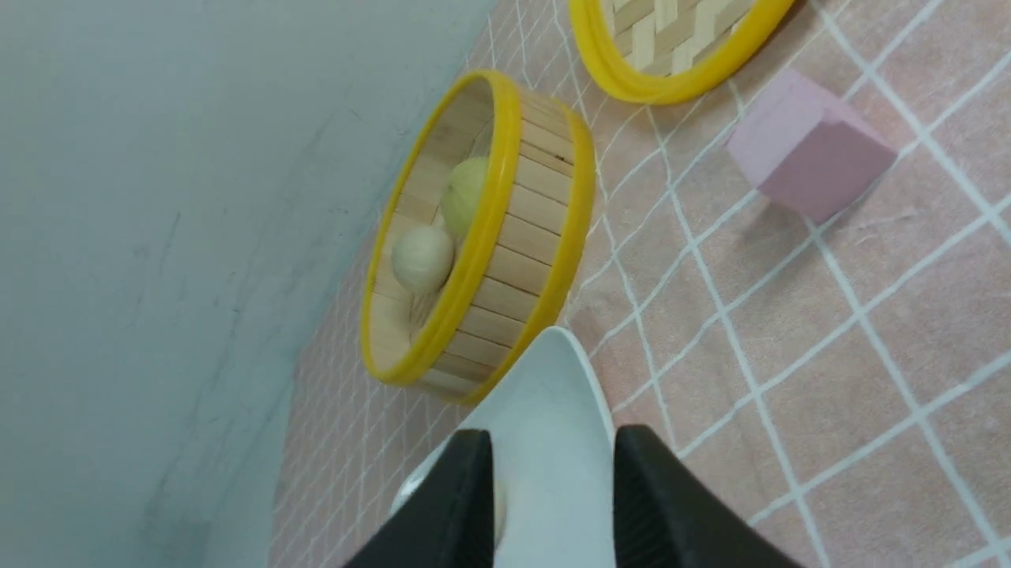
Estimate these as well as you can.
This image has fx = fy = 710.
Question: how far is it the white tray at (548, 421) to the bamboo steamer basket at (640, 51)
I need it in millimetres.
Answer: about 214 millimetres

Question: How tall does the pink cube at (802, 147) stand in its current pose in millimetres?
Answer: about 35 millimetres

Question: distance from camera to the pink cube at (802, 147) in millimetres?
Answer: about 234 millimetres

